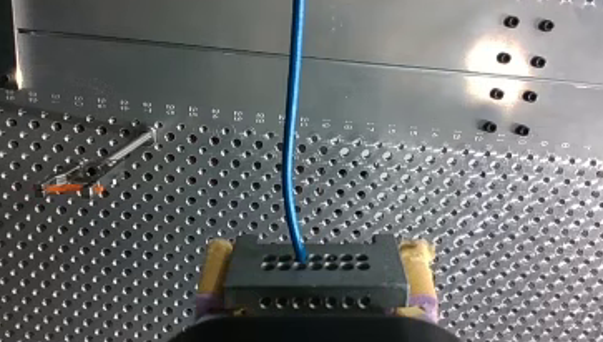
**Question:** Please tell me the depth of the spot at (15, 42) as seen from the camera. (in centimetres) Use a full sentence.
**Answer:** From the lens, the spot at (15, 42) is about 43.1 cm away.

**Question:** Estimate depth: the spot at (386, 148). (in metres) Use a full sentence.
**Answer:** The camera sees the spot at (386, 148) at a depth of 0.458 m.

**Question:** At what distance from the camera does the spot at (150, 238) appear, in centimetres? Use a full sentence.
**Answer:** The spot at (150, 238) lies at roughly 48.7 cm from the camera.

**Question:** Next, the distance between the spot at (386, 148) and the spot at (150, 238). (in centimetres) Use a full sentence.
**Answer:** As the crow flies, the spot at (386, 148) to the spot at (150, 238) is 24.2 cm.

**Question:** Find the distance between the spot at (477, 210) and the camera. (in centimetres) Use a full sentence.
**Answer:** The spot at (477, 210) is at a depth of 47.4 cm.

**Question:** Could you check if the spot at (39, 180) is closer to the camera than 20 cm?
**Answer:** No.

